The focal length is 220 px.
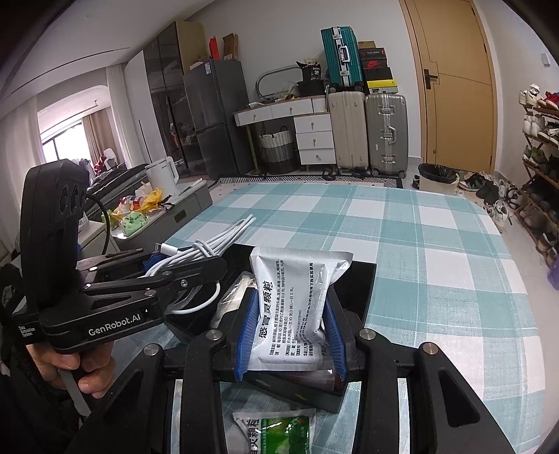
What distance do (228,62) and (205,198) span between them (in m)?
1.83

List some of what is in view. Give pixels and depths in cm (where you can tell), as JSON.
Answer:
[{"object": "cable", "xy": [209, 246]}, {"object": "green sachet", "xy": [279, 433]}, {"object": "silver medicine sachet", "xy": [297, 300], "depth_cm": 12.1}]

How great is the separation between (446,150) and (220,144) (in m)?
2.45

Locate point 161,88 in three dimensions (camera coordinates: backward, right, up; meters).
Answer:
(-1.922, -1.721, 2.049)

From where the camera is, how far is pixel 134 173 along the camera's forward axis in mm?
1517

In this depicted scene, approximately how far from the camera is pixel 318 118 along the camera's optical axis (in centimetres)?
163.8

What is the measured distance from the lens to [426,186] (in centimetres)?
95.6

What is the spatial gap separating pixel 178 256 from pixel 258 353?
103 millimetres

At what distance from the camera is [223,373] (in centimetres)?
6.3

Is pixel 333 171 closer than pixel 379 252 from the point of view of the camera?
No

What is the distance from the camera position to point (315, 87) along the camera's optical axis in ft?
4.96

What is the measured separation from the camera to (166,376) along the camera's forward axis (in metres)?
0.06

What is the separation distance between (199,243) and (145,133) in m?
3.56

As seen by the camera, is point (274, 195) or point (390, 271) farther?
point (274, 195)

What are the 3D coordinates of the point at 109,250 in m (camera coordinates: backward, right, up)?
(-0.587, -0.668, -0.030)

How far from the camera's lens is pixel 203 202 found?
1121mm

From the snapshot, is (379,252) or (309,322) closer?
(309,322)

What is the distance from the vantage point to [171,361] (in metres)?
0.07
